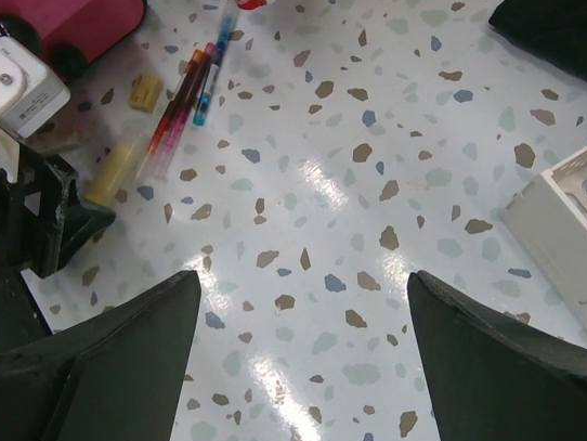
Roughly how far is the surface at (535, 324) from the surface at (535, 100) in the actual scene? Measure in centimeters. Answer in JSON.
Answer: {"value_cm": 18.2}
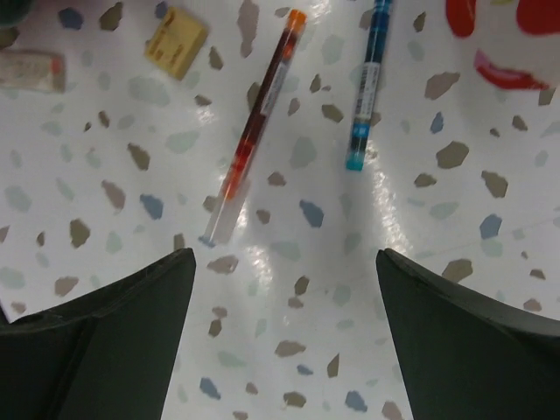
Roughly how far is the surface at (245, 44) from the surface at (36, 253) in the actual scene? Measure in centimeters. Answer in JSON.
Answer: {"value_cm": 19.9}
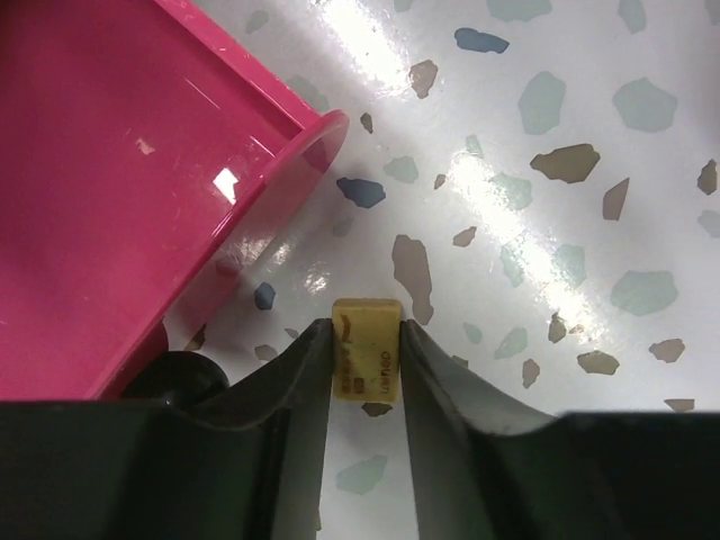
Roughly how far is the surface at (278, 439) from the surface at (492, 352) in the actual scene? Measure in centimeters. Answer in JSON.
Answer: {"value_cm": 10.1}
